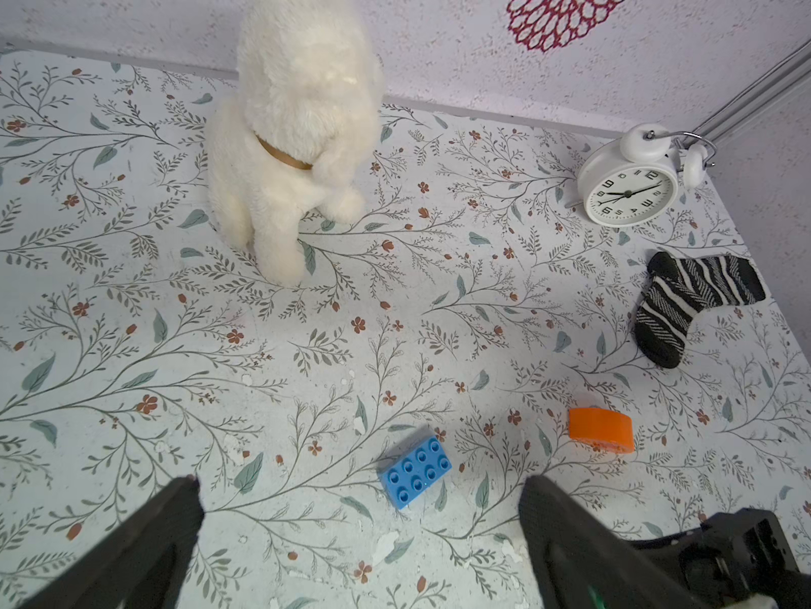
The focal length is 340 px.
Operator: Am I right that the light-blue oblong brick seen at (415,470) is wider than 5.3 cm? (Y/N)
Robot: N
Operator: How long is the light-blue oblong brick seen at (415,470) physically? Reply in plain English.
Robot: Roughly 6.6 cm at its longest.
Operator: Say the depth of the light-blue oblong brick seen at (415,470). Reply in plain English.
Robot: Roughly 31.5 cm.
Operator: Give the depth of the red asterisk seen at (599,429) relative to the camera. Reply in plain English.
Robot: Approximately 36.2 cm.
